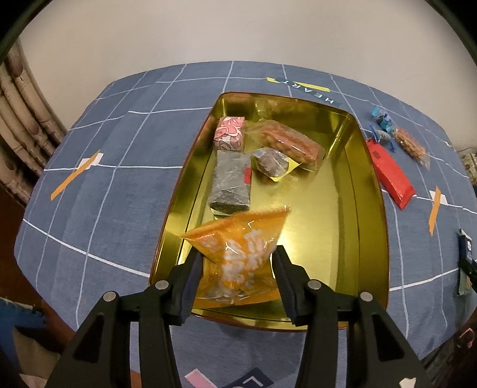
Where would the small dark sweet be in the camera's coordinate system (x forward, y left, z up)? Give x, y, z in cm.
17.5, -3.5, 3.9
